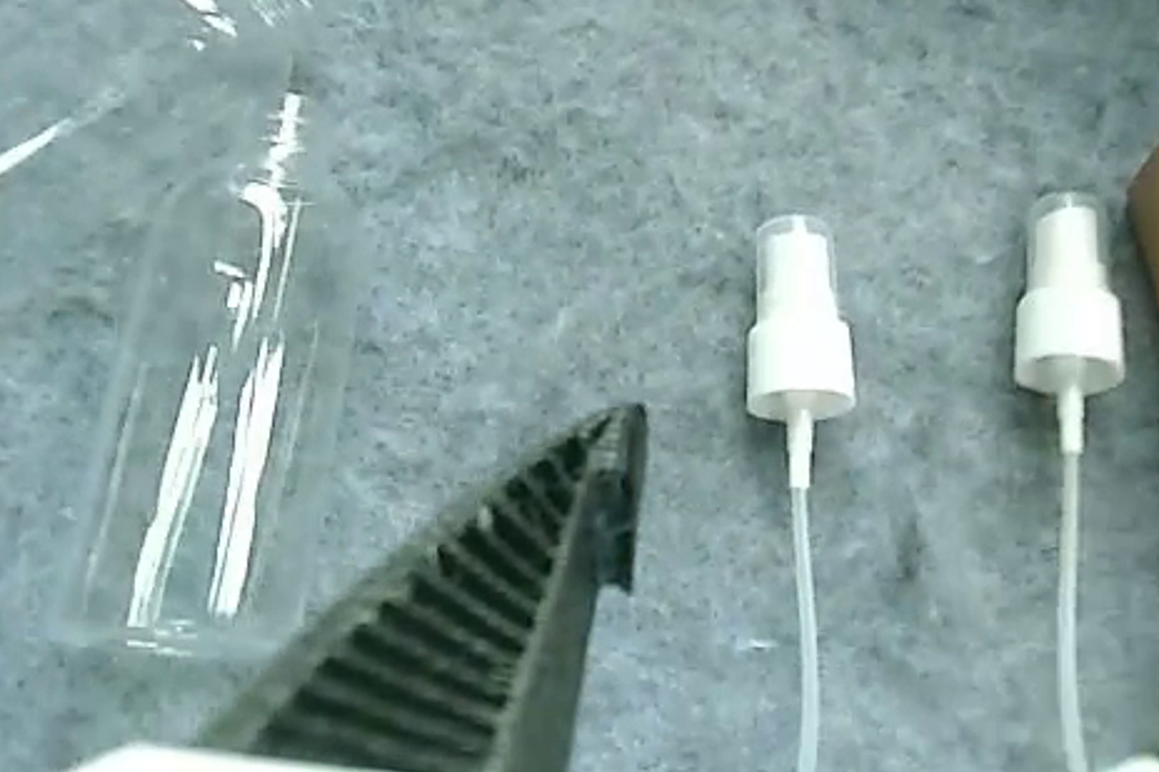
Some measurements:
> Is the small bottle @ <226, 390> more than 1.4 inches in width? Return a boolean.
True
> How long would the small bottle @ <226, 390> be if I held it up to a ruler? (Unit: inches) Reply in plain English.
Tip to tip, the small bottle @ <226, 390> measures about 4.8 inches.
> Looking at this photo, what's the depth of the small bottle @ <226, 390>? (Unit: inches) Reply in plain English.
Looking through the camera, the small bottle @ <226, 390> is about 9.3 inches away.
